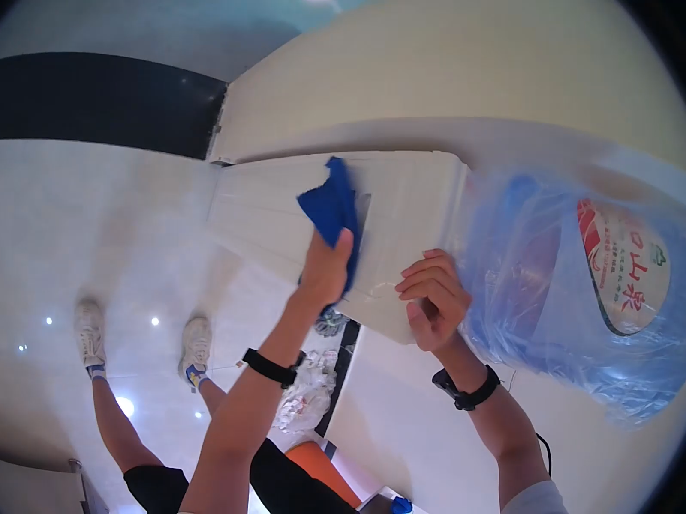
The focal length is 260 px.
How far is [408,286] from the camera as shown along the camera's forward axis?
0.28 metres

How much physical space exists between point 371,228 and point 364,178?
0.08 meters

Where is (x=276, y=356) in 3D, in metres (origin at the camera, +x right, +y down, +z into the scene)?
(-0.083, 0.127, 0.310)

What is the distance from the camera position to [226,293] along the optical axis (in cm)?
87.1

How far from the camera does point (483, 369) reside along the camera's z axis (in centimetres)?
30.1

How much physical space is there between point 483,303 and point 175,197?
83.8 centimetres

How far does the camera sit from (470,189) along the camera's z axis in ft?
0.95

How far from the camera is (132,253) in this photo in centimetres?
65.7

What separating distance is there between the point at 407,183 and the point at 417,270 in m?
0.12

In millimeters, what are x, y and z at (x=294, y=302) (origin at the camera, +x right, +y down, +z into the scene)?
(-65, 61, 346)

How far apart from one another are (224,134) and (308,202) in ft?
1.77

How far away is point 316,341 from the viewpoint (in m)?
1.31

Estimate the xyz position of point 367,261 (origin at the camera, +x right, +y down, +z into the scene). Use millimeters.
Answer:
(32, 6, 347)

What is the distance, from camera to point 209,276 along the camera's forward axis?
823mm

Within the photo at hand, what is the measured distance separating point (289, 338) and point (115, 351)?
35.32 inches

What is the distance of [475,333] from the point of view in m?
0.27

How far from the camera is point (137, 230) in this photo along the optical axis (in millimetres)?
648
